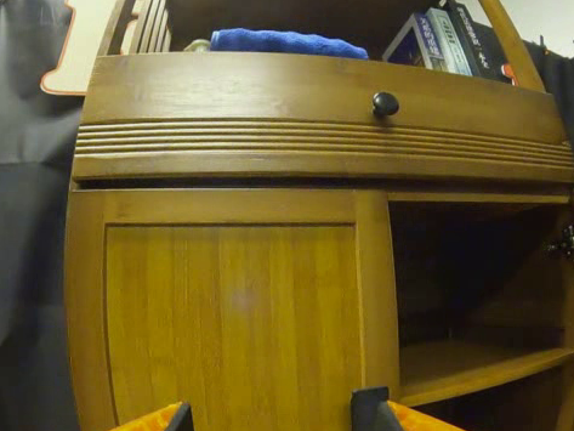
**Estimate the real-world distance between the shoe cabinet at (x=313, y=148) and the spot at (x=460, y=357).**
35.8 cm.

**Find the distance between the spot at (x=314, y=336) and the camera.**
28.8 cm.

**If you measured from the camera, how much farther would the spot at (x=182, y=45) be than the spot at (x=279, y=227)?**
42.6 cm.

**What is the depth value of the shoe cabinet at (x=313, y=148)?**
32.2 cm.

